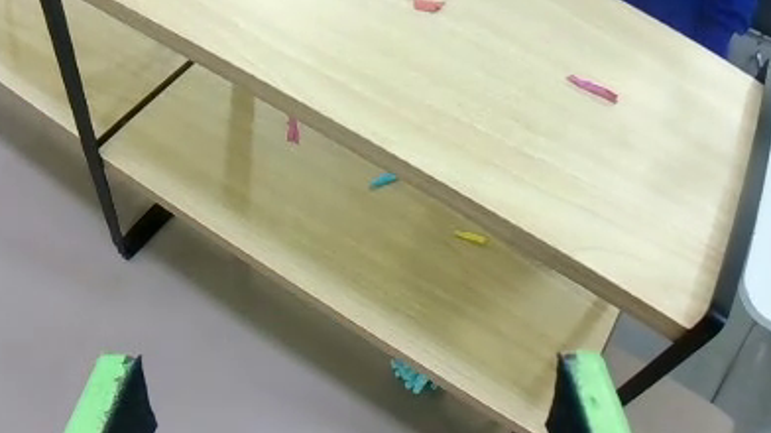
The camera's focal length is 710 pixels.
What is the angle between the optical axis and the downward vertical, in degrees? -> 34°.
